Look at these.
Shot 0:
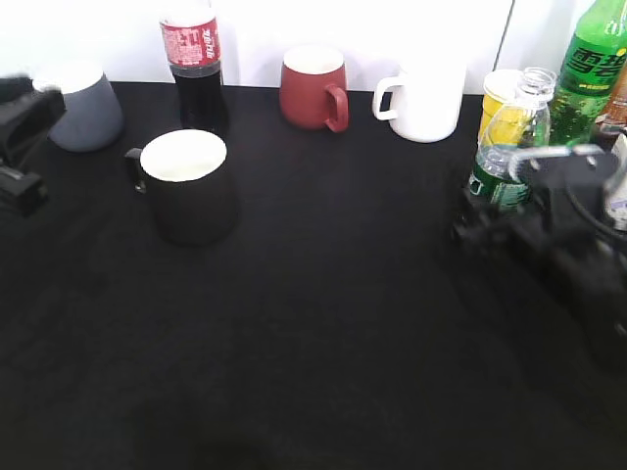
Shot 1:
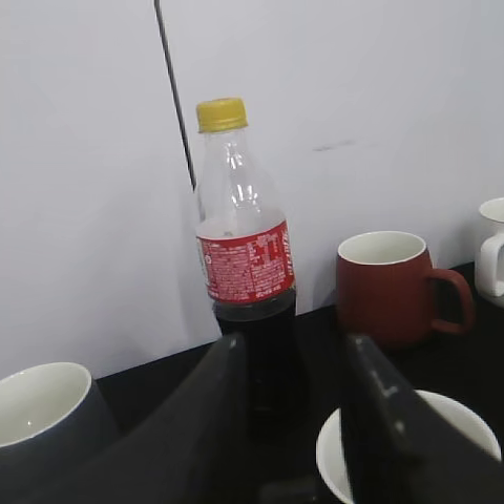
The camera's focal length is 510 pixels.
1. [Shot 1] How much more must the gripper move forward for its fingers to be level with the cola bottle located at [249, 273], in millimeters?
186mm
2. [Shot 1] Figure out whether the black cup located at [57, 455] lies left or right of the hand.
left
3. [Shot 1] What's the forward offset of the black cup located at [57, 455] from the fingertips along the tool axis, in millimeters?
117mm
